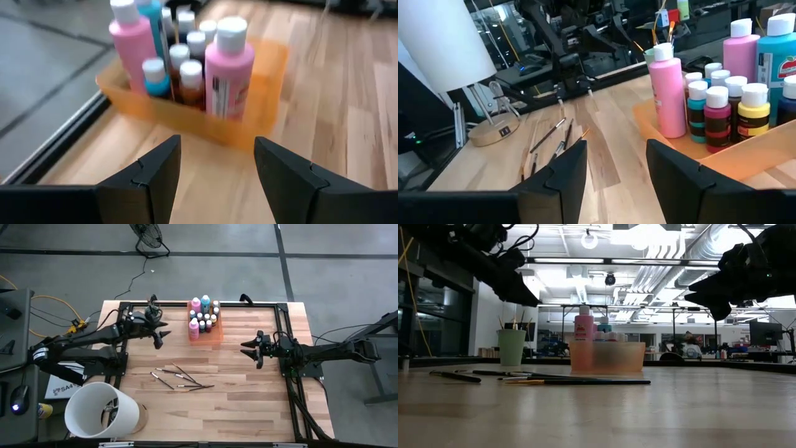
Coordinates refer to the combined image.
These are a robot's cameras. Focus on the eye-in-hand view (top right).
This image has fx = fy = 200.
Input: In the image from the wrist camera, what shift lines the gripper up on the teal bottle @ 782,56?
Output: right 23.6 centimetres / up 3.2 centimetres
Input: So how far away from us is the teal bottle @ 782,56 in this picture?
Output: 27.1 centimetres
